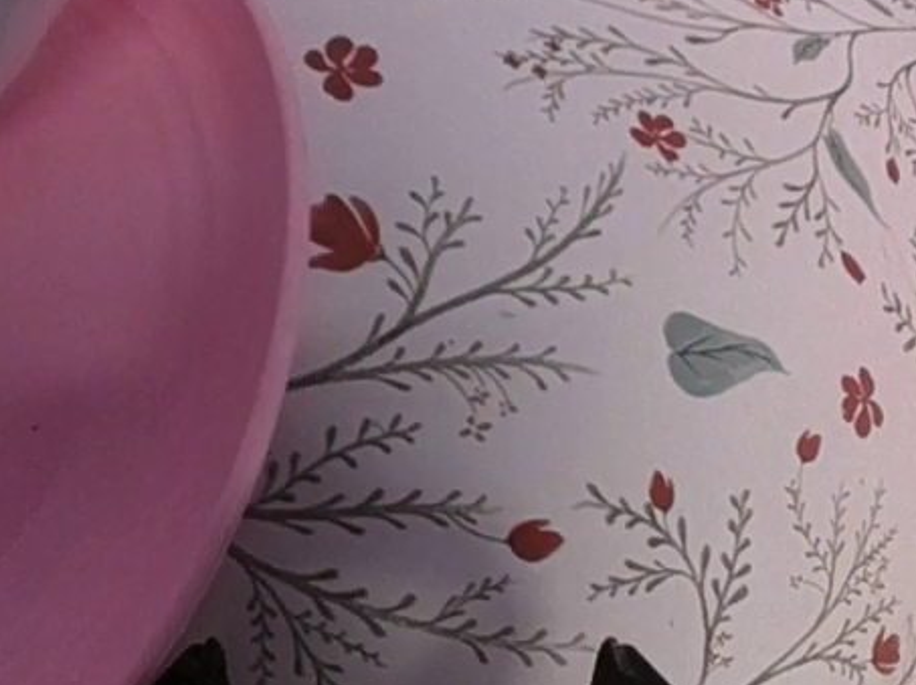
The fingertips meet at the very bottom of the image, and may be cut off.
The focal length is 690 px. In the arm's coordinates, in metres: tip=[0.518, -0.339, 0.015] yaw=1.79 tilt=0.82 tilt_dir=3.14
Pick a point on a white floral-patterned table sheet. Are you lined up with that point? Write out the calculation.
White floral-patterned table sheet: pixel (682, 352)
Spot straight below the gripper: (397, 671)
Gap right in the picture ≈ 0.058 m
Gap up in the picture ≈ 0.059 m
Picture right, in the arm's axes = (cos(yaw), sin(yaw)) = (cos(1.79), sin(1.79)) = (-0.217, 0.976)
Picture up, in the arm's axes = (-sin(yaw), cos(yaw)) = (-0.976, -0.217)
Move = gap right × picture right + gap up × picture up = 0.058 × (-0.217, 0.976) + 0.059 × (-0.976, -0.217) = (-0.070, 0.044) m
Target = tip + move = (0.518, -0.339) + (-0.070, 0.044) = (0.448, -0.295) m
Distance to move = √((-0.070)² + 0.044²) = 0.083 m
Lined up (within 0.02 m)? 0.083 ≥ 0.02, so no
